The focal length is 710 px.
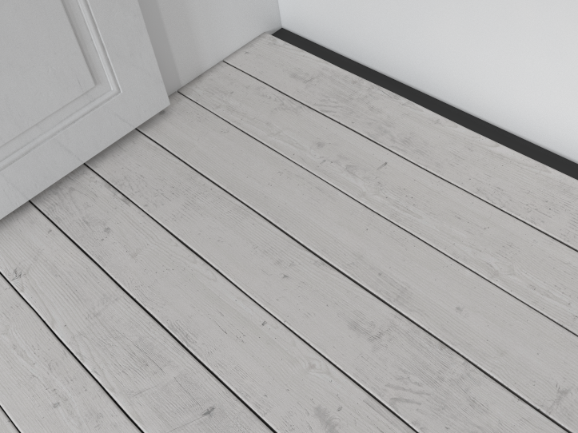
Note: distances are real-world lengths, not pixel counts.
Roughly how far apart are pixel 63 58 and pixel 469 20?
931 mm

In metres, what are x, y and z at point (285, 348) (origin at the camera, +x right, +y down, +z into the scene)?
(-0.01, 0.26, 1.39)

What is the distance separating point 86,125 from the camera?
5.80 feet

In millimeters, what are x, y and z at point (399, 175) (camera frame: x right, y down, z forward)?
(256, -95, 1676)

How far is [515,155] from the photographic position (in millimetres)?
1674

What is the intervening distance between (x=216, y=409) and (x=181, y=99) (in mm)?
974

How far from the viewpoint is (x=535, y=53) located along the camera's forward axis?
5.14 ft

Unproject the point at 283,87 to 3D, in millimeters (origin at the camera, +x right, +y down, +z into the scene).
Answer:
(-16, -353, 1960)

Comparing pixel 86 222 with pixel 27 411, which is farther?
pixel 86 222

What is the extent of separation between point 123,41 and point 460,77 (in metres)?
0.83

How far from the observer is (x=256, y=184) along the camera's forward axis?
5.64 feet

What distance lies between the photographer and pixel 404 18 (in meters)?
1.79

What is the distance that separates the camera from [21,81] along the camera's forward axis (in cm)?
158

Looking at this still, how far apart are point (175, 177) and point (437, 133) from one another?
65 cm

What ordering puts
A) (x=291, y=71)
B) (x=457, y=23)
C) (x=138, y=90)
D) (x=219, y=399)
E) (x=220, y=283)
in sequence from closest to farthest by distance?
(x=219, y=399)
(x=220, y=283)
(x=457, y=23)
(x=138, y=90)
(x=291, y=71)

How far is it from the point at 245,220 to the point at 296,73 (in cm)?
55

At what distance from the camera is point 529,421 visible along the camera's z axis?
1.24 meters

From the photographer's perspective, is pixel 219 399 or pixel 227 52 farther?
pixel 227 52

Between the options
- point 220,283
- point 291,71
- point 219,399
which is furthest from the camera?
point 291,71

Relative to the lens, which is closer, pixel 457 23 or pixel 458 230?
pixel 458 230

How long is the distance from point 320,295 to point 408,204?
312mm

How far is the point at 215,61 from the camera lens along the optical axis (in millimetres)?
2070

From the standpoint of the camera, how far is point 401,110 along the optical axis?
6.01ft
